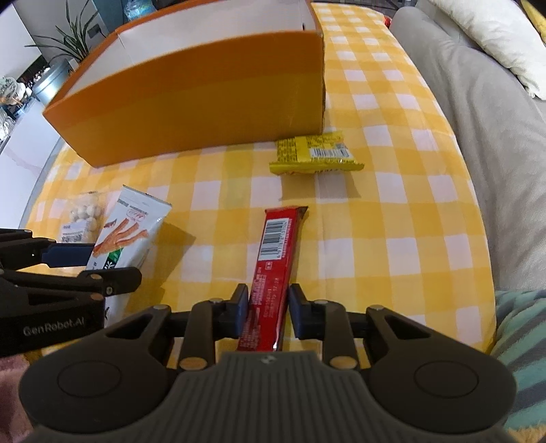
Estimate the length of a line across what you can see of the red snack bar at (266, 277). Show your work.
Actual size ≈ 2.1 cm
Edge pixels: (254, 275), (288, 281)
Apparent size = sqrt((288 - 254)^2 + (281 - 275)^2) = 35 px
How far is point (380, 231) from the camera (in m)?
0.19
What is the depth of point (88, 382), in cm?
4.1
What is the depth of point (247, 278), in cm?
19.3
